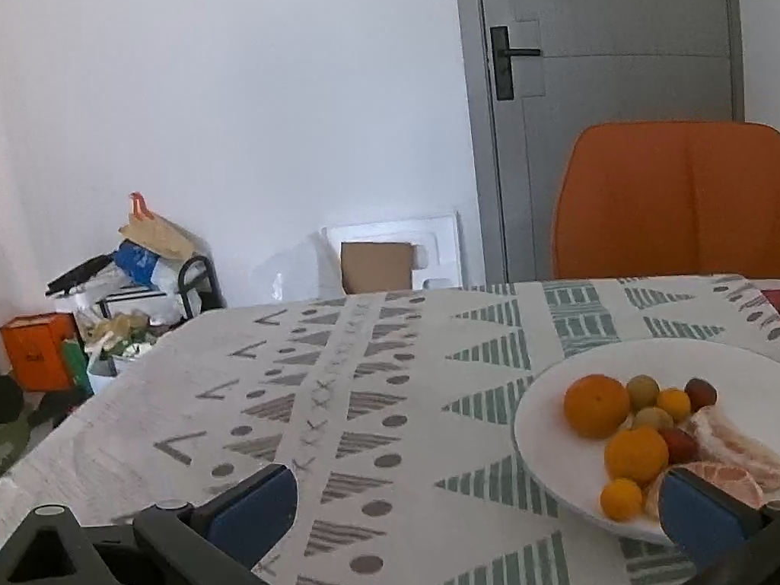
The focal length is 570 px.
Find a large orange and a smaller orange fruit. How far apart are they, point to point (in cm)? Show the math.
Large orange: pixel (595, 400), depth ≈ 35.8 cm
Smaller orange fruit: pixel (638, 455), depth ≈ 31.0 cm
Difference in the image plane ≈ 3.1 cm
Depth difference = 35.8 − 31.0 = 4.8 cm
Distance = √(difference in the image plane² + depth difference²) = √(3.1² + 4.8²) = 5.7 cm
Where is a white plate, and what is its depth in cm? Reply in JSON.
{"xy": [768, 400], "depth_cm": 35.2}
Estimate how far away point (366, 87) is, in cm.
167.4
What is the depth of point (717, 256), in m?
0.845
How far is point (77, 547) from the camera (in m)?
0.065
